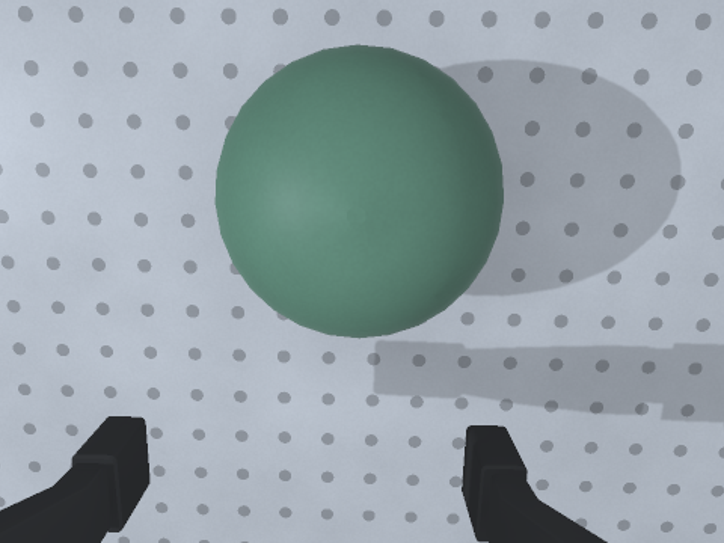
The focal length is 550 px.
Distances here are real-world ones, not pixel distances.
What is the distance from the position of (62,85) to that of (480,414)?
156mm

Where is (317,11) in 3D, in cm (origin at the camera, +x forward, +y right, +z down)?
(14.7, -1.2, -6.9)

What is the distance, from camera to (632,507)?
0.597 feet

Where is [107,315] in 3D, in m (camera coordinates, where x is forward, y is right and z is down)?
(0.168, -0.078, 0.014)

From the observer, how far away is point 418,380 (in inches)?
6.77

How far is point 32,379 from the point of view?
17.3 cm

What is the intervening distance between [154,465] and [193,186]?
3.66 inches

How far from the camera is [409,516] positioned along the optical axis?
0.184 meters

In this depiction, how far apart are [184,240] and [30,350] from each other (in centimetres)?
6.2

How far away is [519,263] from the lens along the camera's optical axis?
0.535ft

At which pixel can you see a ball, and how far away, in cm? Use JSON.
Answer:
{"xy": [359, 192], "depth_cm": 9.5}

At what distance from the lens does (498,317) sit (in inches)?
6.57

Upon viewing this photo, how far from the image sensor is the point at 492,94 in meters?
0.152

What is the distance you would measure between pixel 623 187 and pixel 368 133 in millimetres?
96

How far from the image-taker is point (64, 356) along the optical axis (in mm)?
171
